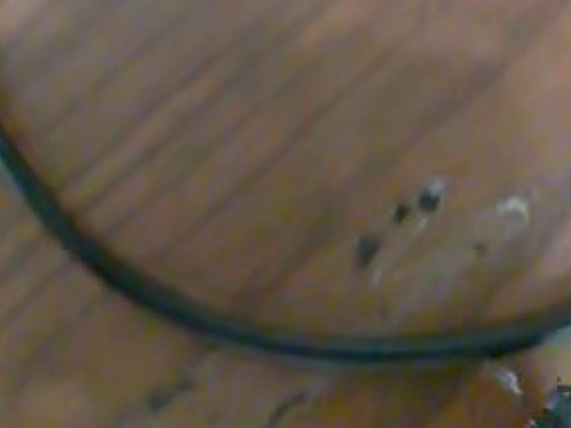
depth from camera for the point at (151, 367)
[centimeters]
Roughly 10.6 centimeters.
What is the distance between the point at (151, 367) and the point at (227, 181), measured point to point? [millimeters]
Looks like 34 millimeters.
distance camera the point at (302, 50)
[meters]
About 0.109 meters from the camera.
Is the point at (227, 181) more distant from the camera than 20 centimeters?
No
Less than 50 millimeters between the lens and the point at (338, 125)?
No
